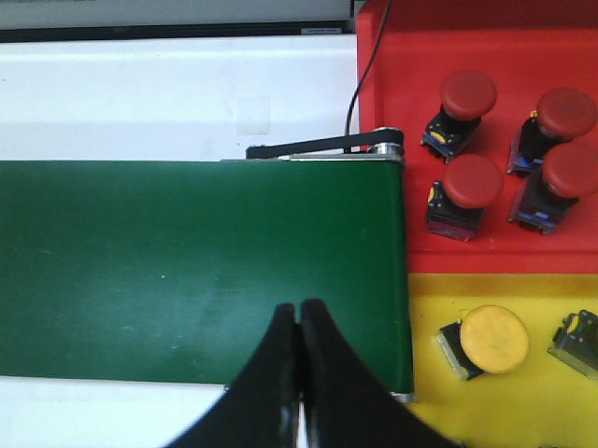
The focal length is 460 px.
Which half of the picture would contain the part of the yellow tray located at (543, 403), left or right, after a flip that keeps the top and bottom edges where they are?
Left.
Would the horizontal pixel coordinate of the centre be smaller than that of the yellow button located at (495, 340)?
Yes.
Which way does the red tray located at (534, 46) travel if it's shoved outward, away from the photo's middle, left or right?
Right.
